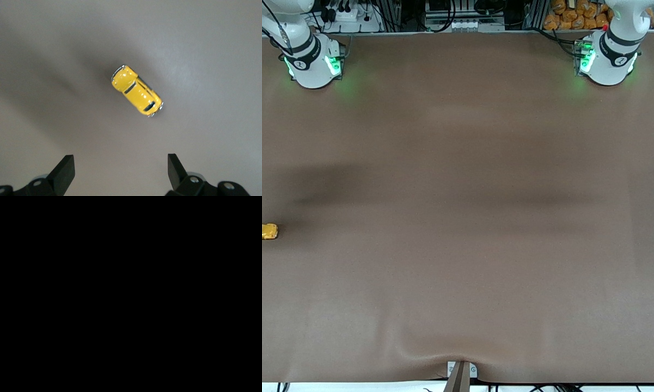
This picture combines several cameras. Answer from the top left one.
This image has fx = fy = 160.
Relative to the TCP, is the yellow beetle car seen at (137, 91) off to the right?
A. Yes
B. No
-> A
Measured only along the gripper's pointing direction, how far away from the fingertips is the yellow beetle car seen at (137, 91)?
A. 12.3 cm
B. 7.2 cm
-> A
